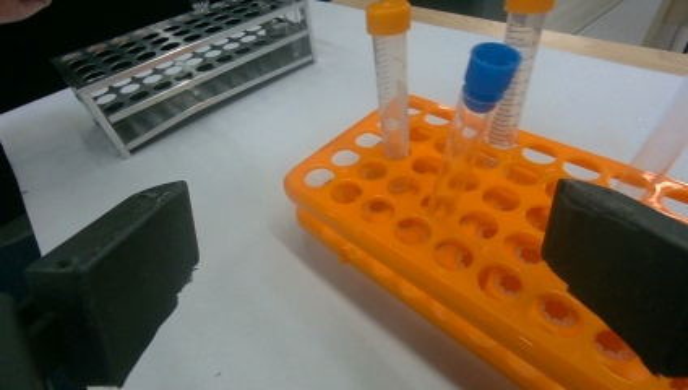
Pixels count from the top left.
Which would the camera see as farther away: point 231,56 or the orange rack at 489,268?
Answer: Point 231,56.
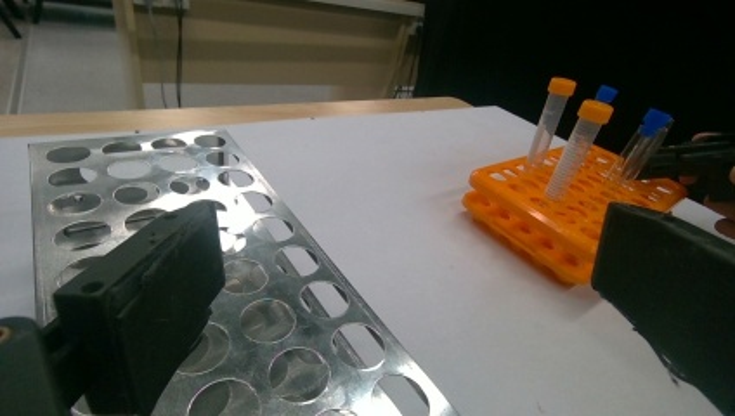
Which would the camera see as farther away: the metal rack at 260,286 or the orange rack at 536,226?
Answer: The orange rack.
